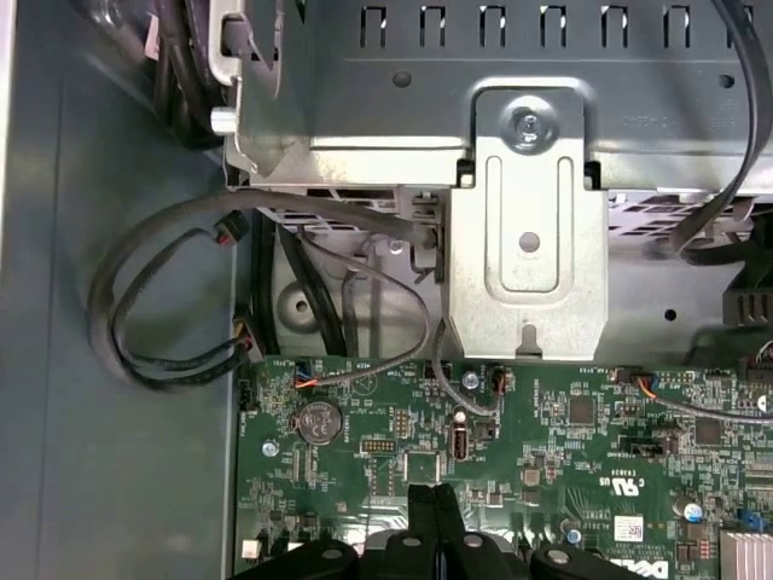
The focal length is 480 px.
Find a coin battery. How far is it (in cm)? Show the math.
Pixel: (320, 421)
Edge pixels: (320, 400), (320, 445)
Size in pixels = 445 - 400 = 45 px
Actual size ≈ 2.1 cm
Depth = focal length × actual size / size in pixels = 480 × 2.1 / 45 = 22.4 cm
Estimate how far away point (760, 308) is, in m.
0.163
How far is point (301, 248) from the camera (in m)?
0.246
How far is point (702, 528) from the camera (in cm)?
21.8
